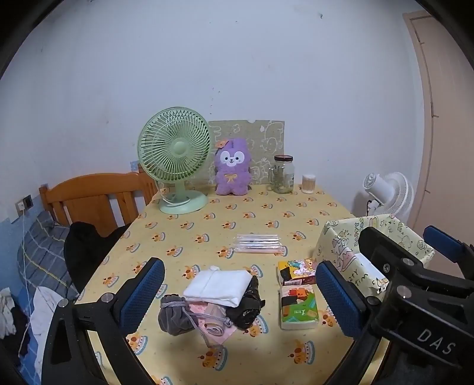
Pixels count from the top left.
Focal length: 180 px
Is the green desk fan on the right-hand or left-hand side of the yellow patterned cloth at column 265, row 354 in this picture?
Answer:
left
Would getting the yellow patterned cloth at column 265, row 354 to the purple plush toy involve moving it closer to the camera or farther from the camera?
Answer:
farther
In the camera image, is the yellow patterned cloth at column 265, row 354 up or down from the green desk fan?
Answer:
down
